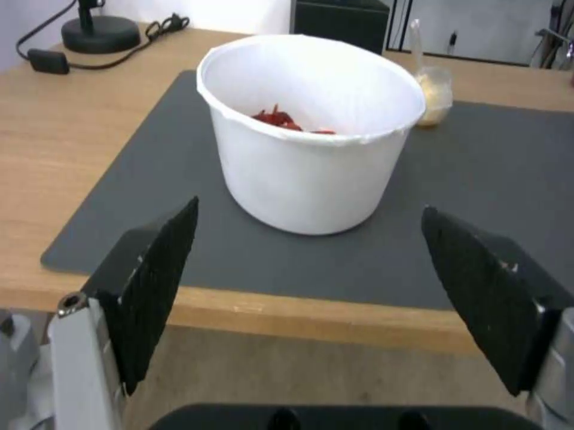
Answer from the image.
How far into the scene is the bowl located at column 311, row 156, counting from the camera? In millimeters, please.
about 225 millimeters
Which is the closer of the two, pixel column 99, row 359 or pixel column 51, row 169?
pixel column 99, row 359
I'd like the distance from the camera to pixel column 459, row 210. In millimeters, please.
about 332 millimeters
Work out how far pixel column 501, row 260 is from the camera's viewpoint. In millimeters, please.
about 87 millimeters
